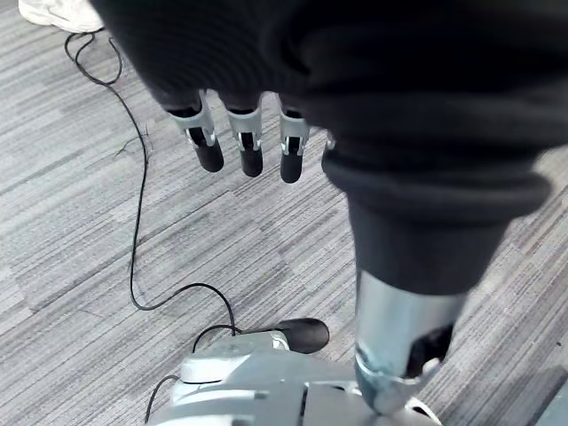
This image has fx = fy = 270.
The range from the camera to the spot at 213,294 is 54.4 centimetres.
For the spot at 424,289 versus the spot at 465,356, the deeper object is the spot at 465,356.
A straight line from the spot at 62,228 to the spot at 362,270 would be 68.0 centimetres long.
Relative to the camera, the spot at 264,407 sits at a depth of 18.2 centimetres.
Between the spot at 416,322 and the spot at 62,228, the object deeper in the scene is the spot at 62,228.
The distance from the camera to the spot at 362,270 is 7.0 centimetres.
